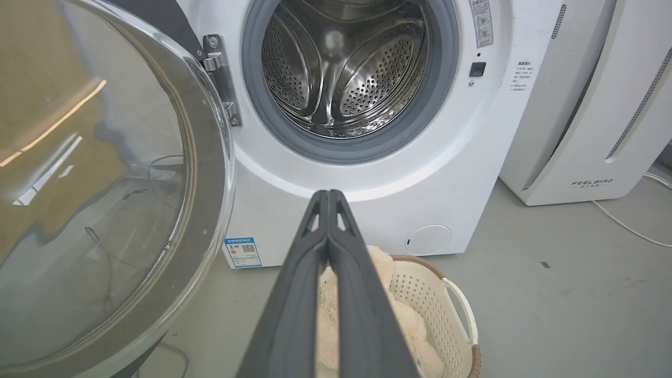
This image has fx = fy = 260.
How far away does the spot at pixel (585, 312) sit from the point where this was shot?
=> ~54.5 cm.
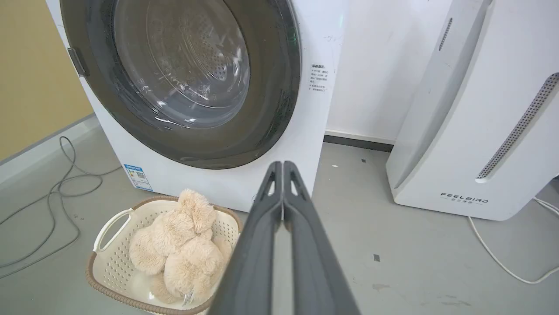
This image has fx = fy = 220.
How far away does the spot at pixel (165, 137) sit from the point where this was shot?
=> ~51.8 cm.
